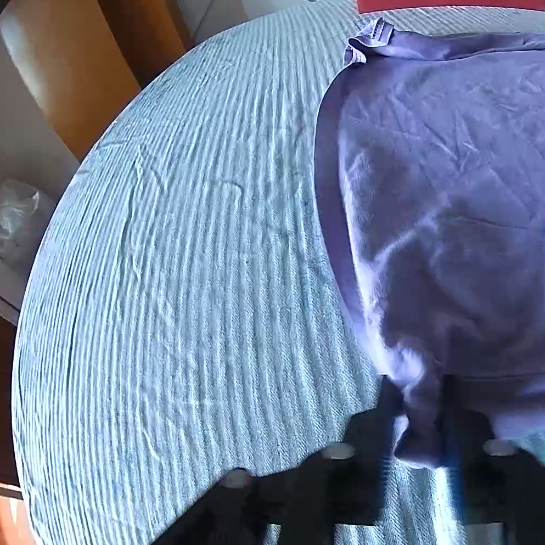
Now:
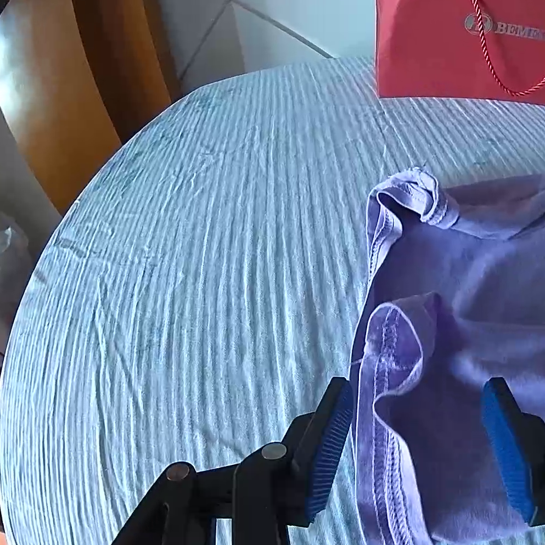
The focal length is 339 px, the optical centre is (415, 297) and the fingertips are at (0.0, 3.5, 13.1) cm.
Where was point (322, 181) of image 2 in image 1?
[314, 55]
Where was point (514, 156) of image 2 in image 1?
[461, 29]
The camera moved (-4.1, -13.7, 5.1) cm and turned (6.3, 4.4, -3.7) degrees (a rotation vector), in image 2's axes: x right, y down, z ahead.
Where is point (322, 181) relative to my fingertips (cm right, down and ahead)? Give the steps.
Match in image 1: (314, 55)
Lens distortion: too large to triangulate
Estimated depth ≈ 23.6 cm
Right of the camera ≈ -6.9 cm
Down from the camera ≈ -8.6 cm
Offset = (right, down, depth) - fingertips = (-6.9, -8.6, 23.6) - (0.0, 3.5, 13.1) = (-6.9, -12.1, 10.5) cm
Between the fingers? no
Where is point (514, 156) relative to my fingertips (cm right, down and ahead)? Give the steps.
Match in image 1: (461, 29)
Lens distortion: too large to triangulate
Estimated depth ≈ 27.1 cm
Right of the camera ≈ 8.7 cm
Down from the camera ≈ -12.4 cm
Offset = (right, down, depth) - fingertips = (8.7, -12.4, 27.1) - (0.0, 3.5, 13.1) = (8.7, -15.9, 14.0) cm
Between the fingers? no
